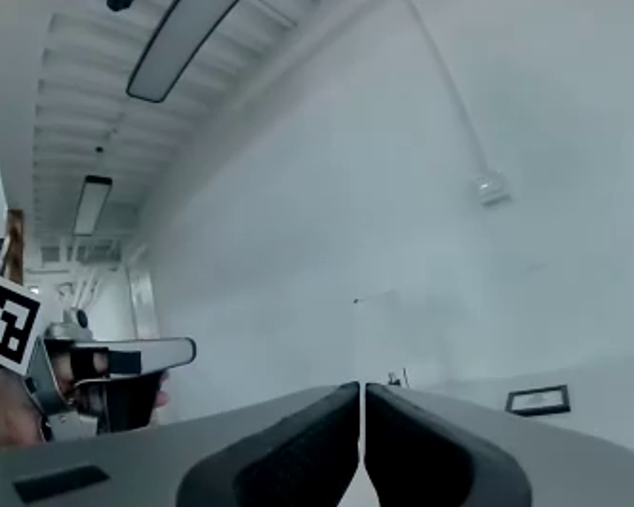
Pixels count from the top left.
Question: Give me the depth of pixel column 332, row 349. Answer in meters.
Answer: I'd say 1.233 meters.

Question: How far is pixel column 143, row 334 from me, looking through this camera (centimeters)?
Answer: Depth: 315.2 centimeters.

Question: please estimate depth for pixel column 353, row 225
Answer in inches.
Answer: About 44.6 inches.

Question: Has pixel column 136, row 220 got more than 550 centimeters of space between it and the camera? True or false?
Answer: False.

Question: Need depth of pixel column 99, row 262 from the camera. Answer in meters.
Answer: That's 3.630 meters.

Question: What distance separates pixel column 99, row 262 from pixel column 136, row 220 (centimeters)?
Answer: Around 115.8 centimeters.

